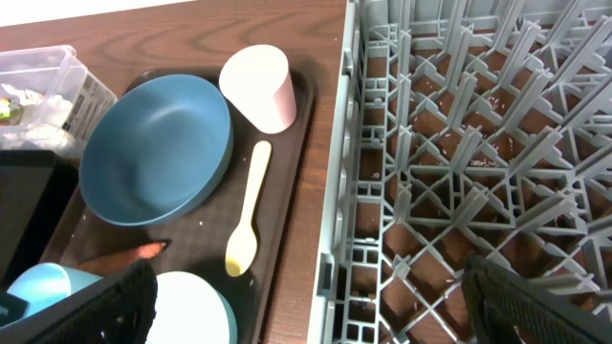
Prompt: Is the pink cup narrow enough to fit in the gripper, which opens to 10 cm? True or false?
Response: true

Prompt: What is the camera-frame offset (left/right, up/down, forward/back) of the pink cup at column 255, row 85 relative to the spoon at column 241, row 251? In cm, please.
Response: 1.6 cm to the right, then 17.6 cm up, then 0.3 cm back

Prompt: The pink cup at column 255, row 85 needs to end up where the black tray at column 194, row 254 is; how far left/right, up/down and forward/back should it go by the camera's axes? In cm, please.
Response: 7.2 cm to the left, then 18.4 cm down, then 2.1 cm forward

